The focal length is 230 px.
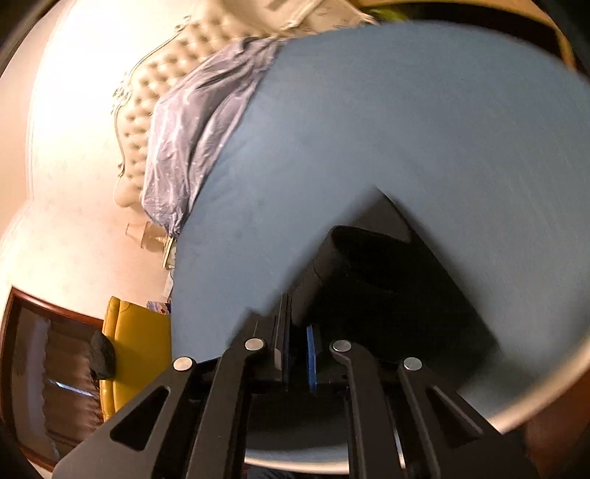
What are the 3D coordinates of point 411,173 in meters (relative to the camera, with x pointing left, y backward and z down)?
(-0.126, -0.217, -0.078)

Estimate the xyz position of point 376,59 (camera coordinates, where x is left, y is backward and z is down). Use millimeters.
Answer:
(-152, -298, -349)

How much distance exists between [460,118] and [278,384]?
28.1 cm

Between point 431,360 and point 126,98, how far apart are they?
2.226m

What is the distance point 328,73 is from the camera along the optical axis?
1.396 feet

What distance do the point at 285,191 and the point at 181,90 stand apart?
1.182 m

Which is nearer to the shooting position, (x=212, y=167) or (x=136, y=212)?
(x=212, y=167)

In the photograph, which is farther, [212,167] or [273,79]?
[212,167]

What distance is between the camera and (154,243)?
2.224 meters

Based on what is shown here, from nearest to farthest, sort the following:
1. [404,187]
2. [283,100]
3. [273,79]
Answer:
[404,187]
[283,100]
[273,79]

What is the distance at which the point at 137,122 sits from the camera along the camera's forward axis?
1.337m

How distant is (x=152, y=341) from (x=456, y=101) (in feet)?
5.074

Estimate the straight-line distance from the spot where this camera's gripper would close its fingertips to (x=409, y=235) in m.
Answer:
0.126

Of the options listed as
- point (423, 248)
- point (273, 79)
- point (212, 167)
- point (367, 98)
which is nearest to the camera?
point (423, 248)

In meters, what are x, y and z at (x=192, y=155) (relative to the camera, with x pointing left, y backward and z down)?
(0.614, -1.180, -0.534)

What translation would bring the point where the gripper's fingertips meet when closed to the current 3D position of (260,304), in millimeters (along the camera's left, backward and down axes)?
(65, -269, 70)

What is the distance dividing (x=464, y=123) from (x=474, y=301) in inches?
7.08

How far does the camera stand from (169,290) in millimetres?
1854

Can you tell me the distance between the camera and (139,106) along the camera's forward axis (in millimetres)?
1249

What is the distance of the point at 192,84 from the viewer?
947 millimetres

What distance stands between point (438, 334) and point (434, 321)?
0.038 feet

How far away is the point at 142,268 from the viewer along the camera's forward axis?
208.3 cm

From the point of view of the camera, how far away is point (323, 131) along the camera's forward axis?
375 mm

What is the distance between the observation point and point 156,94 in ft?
4.048

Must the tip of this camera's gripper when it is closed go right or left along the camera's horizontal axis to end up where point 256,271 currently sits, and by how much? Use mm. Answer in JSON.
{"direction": "left", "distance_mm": 77}

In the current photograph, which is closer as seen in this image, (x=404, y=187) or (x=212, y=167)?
(x=404, y=187)

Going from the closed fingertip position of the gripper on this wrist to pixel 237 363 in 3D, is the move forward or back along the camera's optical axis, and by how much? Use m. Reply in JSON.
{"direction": "back", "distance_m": 0.061}
